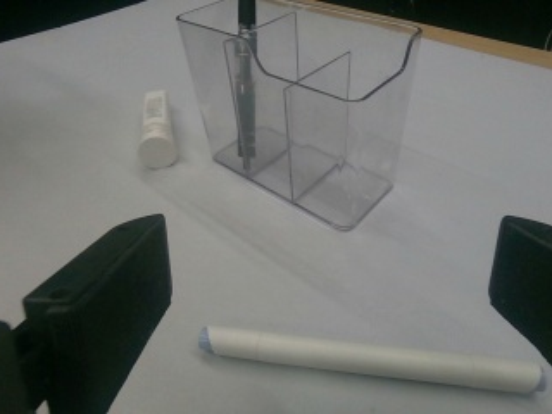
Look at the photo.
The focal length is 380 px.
the marker near (x=371, y=357) measured length - 14.4 centimetres
width across the marker near (x=371, y=357) - 1.2 centimetres
farther from lens, the organizer near (x=311, y=111) or the marker near (x=371, y=357) - The organizer
